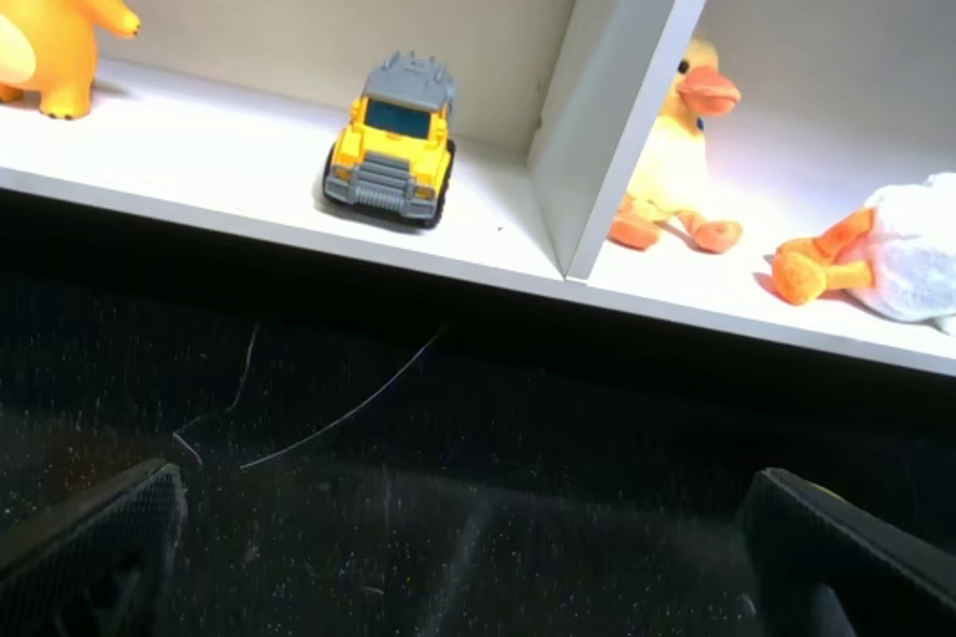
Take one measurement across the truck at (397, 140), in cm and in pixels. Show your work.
Real size: about 7.7 cm
Opposite edges: (377, 211), (422, 58)
Apparent size = sqrt((422 - 377)^2 + (211 - 58)^2) = 159 px
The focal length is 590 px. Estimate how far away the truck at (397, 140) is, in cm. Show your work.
Depth = focal length * real size / apparent size = 590 * 7.7 / 159 = 28.6 cm
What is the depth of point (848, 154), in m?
0.412
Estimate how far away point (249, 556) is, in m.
0.241
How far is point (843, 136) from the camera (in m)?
0.404
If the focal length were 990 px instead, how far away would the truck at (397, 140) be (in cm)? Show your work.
Depth = focal length * real size / apparent size = 990 * 7.7 / 159 = 47.9 cm
